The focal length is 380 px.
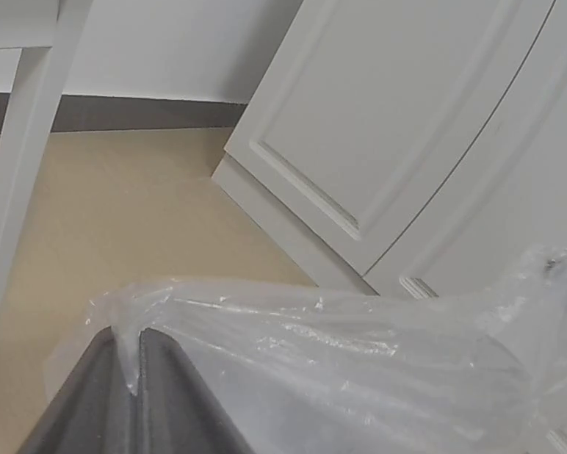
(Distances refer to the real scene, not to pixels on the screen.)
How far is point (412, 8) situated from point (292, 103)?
287 millimetres

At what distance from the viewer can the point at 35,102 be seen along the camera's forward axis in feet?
0.627

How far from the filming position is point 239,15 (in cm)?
88.0

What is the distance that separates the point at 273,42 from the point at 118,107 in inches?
21.79

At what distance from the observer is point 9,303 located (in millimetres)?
384

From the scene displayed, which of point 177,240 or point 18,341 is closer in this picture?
point 18,341

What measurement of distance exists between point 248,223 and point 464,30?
557 mm

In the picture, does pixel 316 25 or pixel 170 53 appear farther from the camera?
pixel 170 53

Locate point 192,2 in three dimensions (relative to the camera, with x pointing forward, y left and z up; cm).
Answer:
(72.6, 17.1, 48.7)

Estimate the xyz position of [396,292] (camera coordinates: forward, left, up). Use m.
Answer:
(0.740, -0.208, -0.121)

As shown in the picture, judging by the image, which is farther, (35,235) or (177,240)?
(177,240)

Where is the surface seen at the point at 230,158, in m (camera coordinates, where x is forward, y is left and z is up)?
(0.866, 0.115, 0.155)

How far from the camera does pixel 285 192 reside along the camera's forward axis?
2.647 ft

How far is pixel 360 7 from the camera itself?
646 millimetres

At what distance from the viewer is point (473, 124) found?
620 millimetres

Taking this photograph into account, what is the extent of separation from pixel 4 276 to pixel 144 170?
0.507 metres

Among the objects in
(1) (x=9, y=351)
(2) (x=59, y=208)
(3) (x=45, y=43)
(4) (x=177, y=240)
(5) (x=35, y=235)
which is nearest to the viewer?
(3) (x=45, y=43)

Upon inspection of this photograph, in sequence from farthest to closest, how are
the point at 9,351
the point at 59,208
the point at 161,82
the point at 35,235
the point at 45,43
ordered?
the point at 161,82 → the point at 59,208 → the point at 35,235 → the point at 9,351 → the point at 45,43

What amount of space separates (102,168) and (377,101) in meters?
0.537

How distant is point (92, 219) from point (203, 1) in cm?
54.8

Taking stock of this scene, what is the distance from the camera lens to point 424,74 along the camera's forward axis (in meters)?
0.635

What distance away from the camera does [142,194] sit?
2.312 feet

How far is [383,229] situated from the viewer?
2.400 feet
